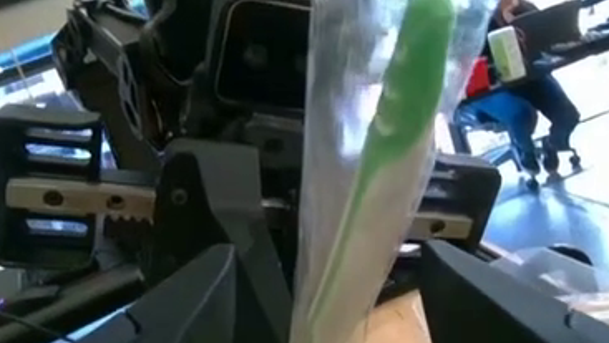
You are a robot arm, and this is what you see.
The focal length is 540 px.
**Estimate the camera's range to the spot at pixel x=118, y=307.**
Its depth is about 941 mm.

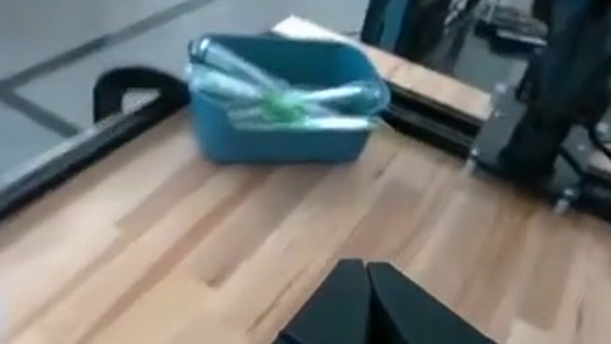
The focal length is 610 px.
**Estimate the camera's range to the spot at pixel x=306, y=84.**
Its depth is about 717 mm.

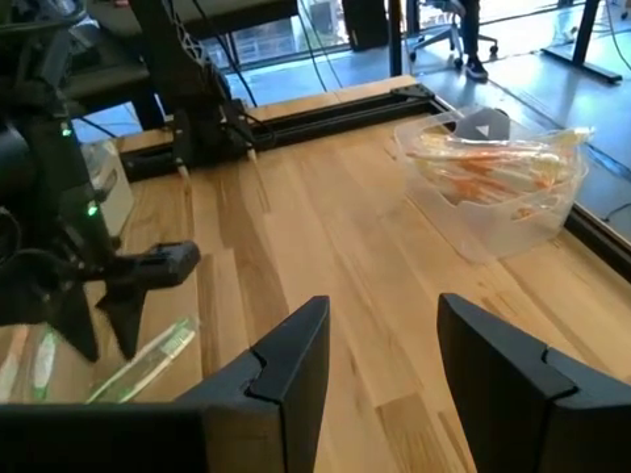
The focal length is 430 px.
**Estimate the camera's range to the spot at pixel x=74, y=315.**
Its depth is about 365 mm.

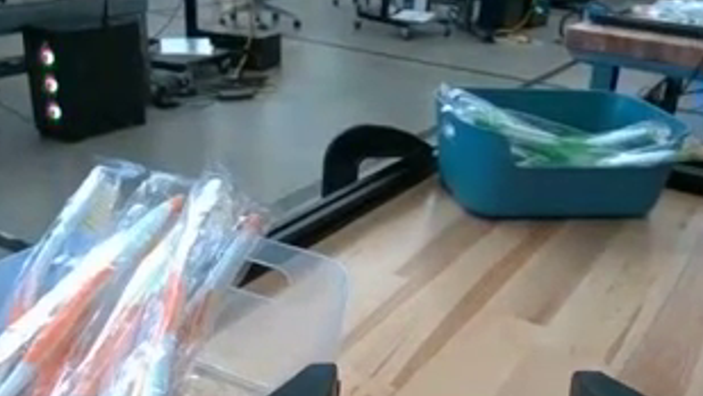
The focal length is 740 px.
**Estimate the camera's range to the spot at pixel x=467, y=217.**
Its depth is about 614 mm.

